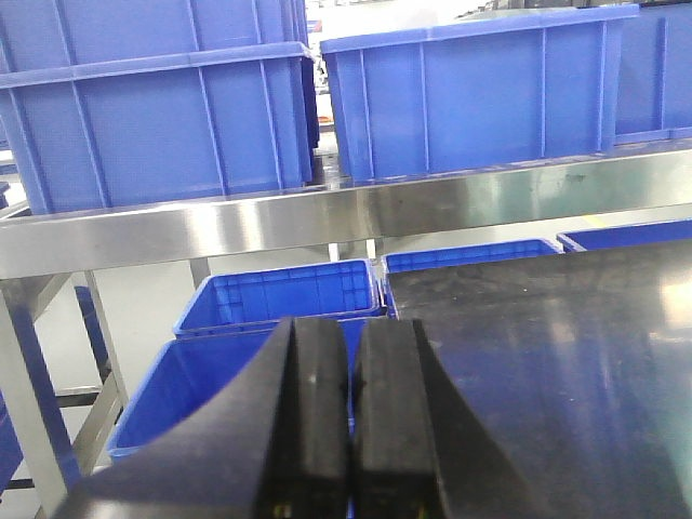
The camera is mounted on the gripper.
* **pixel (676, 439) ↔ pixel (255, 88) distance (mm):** 483
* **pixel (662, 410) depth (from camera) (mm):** 340
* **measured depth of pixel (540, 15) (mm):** 583
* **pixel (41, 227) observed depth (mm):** 565
